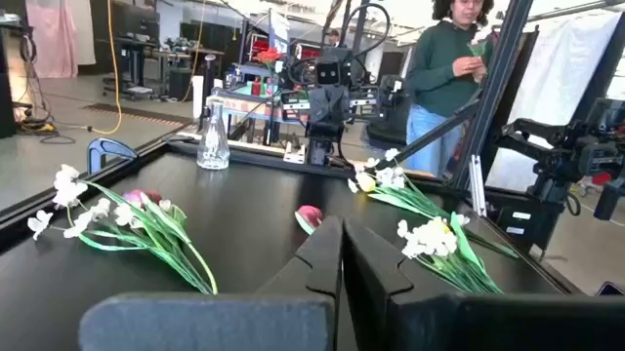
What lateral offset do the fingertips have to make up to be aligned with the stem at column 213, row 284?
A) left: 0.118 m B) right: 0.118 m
A
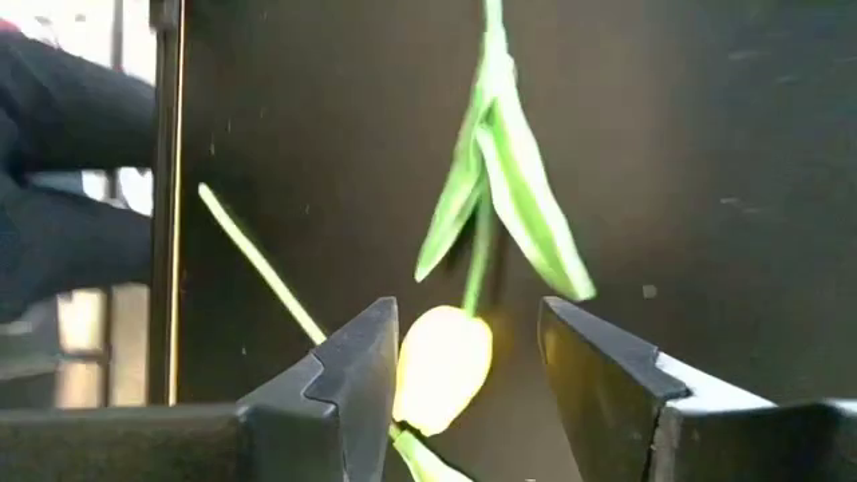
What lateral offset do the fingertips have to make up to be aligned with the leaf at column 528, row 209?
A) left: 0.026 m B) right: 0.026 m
B
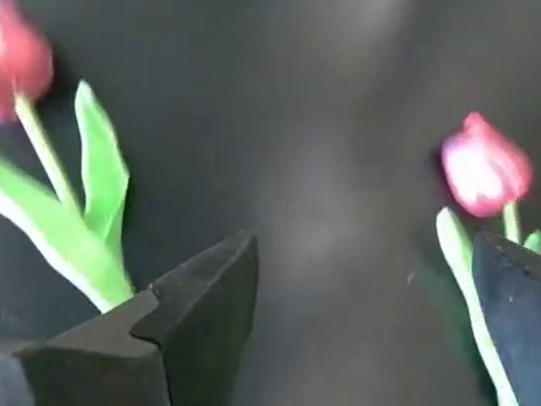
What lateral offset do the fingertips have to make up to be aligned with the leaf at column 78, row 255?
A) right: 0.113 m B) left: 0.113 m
B
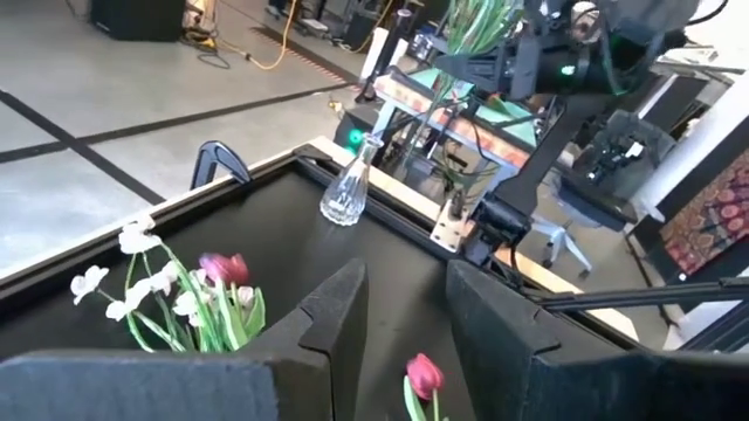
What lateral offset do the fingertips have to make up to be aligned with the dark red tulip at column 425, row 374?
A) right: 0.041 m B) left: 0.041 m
A
